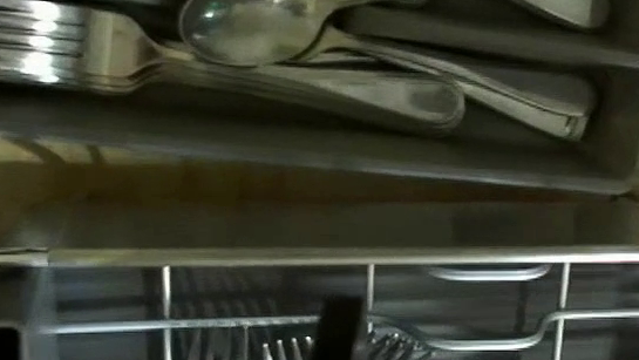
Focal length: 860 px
Do you think the spot at column 378, row 243 or the grey cutlery tray seen at column 283, row 154 is closer to the camera? Answer in a sentence. When the spot at column 378, row 243 and the grey cutlery tray seen at column 283, row 154 are compared by distance to the camera, the closer is the spot at column 378, row 243.
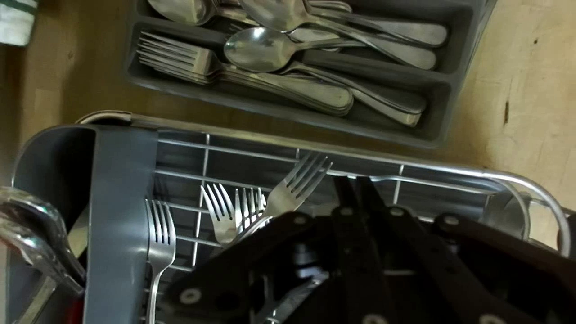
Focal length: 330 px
Do you think the fork seen at column 288, row 193 or the dish rack seen at column 315, row 147 is closer to the camera? Answer in a sentence. When the fork seen at column 288, row 193 and the dish rack seen at column 315, row 147 are compared by distance to the camera, the closer is the dish rack.
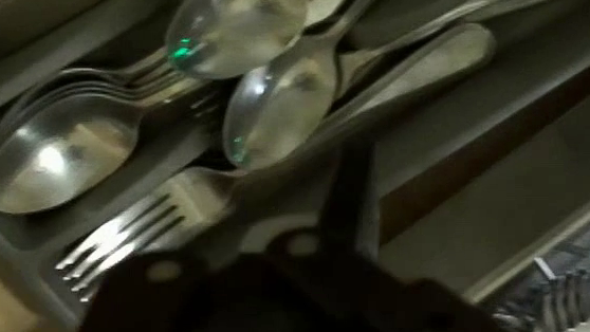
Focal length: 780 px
Do you think the fork seen at column 161, row 220 or the spot at column 370, row 274 is closer to the camera? Answer in a sentence. When the fork seen at column 161, row 220 and the spot at column 370, row 274 are compared by distance to the camera, the closer is the spot at column 370, row 274.
